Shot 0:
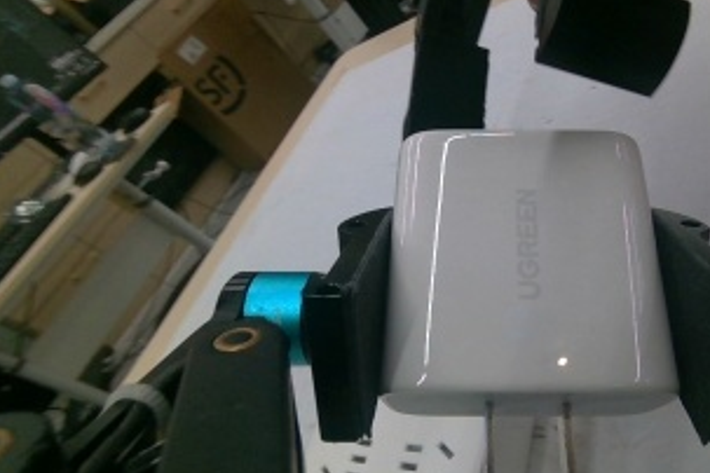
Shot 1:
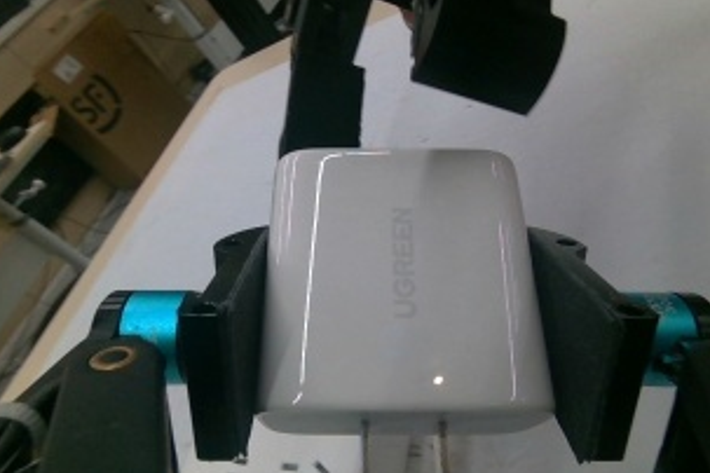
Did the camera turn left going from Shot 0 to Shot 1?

no

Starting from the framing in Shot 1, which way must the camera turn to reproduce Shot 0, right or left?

left

